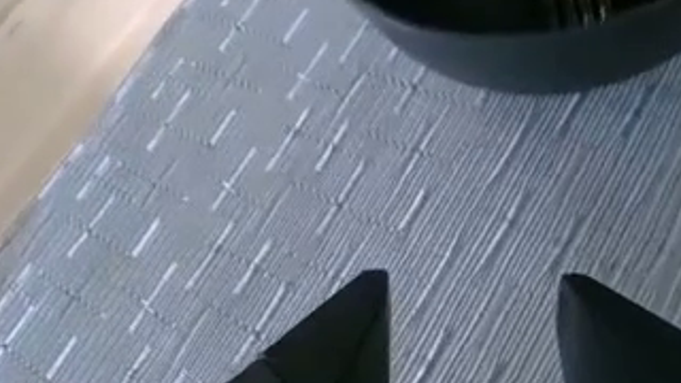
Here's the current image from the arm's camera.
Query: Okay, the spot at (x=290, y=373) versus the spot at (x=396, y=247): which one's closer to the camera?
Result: spot at (x=290, y=373)
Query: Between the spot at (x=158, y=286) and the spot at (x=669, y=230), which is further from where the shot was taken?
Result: spot at (x=158, y=286)
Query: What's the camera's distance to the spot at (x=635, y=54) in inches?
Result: 7.0
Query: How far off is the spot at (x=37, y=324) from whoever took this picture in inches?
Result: 11.6
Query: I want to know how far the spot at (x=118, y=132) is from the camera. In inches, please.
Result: 12.8
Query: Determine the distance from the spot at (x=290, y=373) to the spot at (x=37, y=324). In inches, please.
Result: 10.0
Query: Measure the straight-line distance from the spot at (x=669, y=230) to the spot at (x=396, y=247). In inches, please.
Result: 3.6
